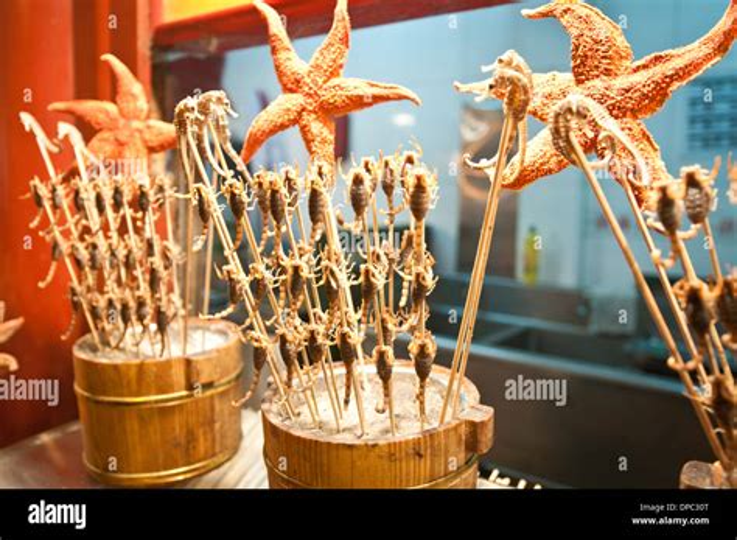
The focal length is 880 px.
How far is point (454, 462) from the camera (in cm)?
54.6
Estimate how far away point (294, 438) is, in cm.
54.1
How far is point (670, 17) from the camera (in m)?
0.583
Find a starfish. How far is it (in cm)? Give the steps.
Location: (122, 120)
Edge pixels: (73, 100), (162, 151)
Apparent span = √((162 − 73)² + (151 − 100)²) = 103 px
True span ≈ 8.4 cm
Depth = focal length × true span / apparent span = 880 × 8.4 / 103 = 71.8 cm
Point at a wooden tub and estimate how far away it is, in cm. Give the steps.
Location: (160, 410)
Edge pixels: (84, 441), (240, 377)
Apparent span = √((240 − 84)² + (441 − 377)²) = 169 px
True span ≈ 12.6 cm
Depth = focal length × true span / apparent span = 880 × 12.6 / 169 = 65.6 cm
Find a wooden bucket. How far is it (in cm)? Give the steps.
Location: (380, 452)
Edge pixels: (265, 455), (492, 442)
Apparent span = √((492 − 265)² + (455 − 442)²) = 227 px
True span ≈ 13.8 cm
Depth = focal length × true span / apparent span = 880 × 13.8 / 227 = 53.5 cm
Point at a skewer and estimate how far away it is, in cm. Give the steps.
Location: (476, 276)
Edge pixels: (442, 422), (510, 120)
Apparent span = √((510 − 442)² + (422 − 120)²) = 310 px
True span ≈ 19.1 cm
Depth = focal length × true span / apparent span = 880 × 19.1 / 310 = 54.2 cm
